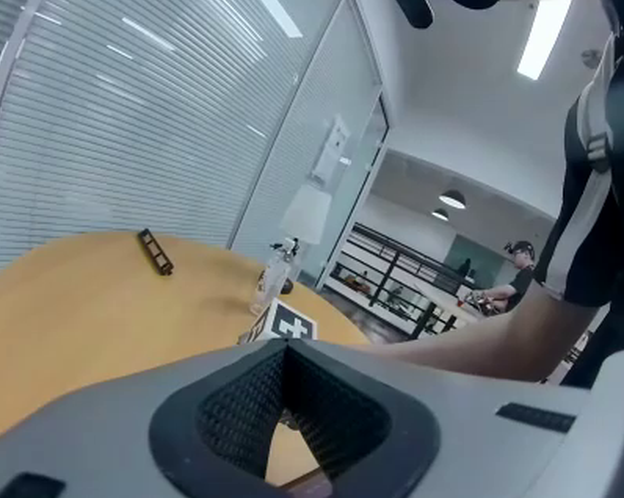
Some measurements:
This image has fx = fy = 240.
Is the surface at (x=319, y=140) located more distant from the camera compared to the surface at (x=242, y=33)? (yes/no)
Yes.

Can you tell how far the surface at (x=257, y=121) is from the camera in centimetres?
~95.9 centimetres.

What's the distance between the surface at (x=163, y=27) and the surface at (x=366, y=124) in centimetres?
~191.3 centimetres.

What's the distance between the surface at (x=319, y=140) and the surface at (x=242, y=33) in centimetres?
~87.9 centimetres.

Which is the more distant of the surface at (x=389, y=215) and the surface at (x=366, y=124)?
The surface at (x=389, y=215).

